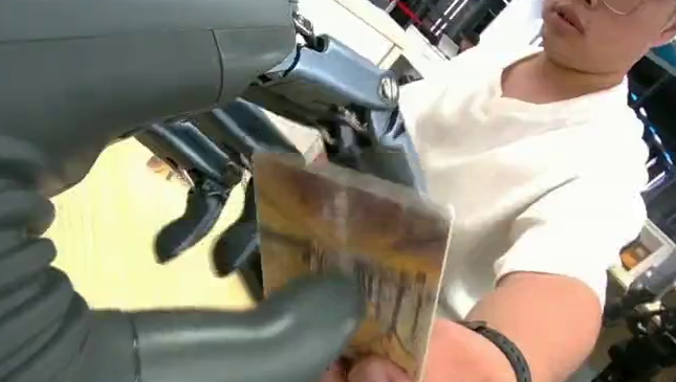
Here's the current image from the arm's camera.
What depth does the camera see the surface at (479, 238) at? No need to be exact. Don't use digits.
Sixty-five centimetres.

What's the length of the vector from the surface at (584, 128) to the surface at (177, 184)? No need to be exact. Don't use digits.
Fifty-three centimetres.

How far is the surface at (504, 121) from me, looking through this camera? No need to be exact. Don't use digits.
Sixty-seven centimetres.

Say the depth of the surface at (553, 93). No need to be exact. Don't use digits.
Sixty-five centimetres.

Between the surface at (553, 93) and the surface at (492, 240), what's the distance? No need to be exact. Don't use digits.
Twenty-three centimetres.

